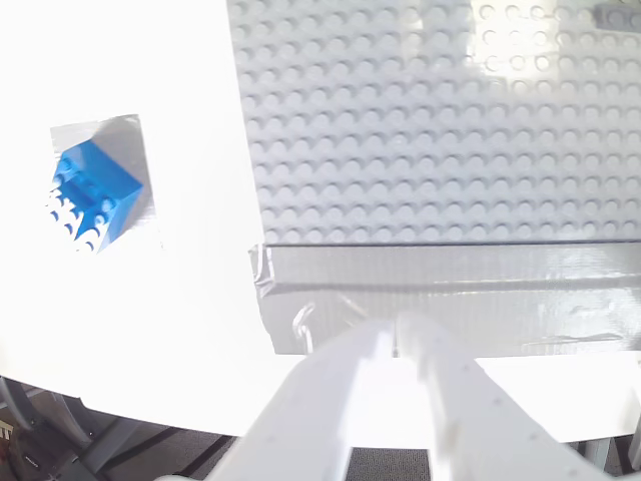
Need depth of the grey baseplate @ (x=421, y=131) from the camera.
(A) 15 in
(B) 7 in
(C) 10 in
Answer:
B
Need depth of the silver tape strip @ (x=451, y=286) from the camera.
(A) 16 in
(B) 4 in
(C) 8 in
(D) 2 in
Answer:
C
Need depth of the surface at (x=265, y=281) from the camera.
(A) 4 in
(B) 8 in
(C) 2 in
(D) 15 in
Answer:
B
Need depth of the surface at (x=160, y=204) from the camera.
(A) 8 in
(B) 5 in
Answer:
A
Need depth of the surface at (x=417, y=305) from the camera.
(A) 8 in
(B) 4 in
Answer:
A
